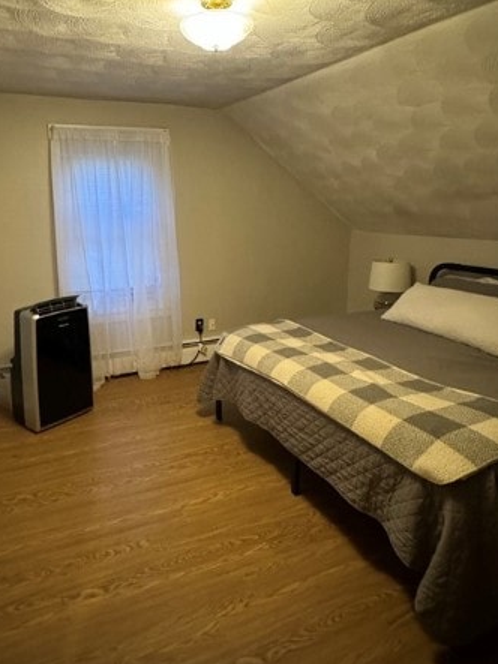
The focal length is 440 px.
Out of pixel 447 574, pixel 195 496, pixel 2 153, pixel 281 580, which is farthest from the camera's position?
pixel 2 153

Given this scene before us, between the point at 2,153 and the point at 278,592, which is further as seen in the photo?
the point at 2,153

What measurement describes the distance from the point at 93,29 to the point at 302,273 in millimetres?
2948

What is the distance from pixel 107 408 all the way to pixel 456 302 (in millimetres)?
2382

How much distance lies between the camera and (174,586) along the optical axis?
178 centimetres

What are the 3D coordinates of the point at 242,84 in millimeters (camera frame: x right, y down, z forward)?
(-62, -1664, 2796)

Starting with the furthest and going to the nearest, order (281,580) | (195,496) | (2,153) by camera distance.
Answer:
(2,153) > (195,496) > (281,580)

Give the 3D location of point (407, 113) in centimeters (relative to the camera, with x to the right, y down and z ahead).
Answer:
(88, -128, 258)

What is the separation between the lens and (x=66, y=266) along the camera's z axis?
10.2 feet

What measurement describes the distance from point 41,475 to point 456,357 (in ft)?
7.53

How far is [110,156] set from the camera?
10.1 ft

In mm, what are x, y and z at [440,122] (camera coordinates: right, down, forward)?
(1038, -1196, 2542)

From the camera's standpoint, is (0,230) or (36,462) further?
(0,230)

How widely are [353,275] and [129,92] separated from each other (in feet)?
8.91

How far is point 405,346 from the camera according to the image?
2.66m

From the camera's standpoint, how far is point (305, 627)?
1.70 metres

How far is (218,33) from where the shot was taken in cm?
157

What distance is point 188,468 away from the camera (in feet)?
8.21

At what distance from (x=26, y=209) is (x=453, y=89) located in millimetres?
2756

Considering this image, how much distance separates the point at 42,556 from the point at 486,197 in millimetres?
3148

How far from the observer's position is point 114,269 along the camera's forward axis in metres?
3.30

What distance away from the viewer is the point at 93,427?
2839 mm

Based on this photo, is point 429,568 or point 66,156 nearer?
point 429,568
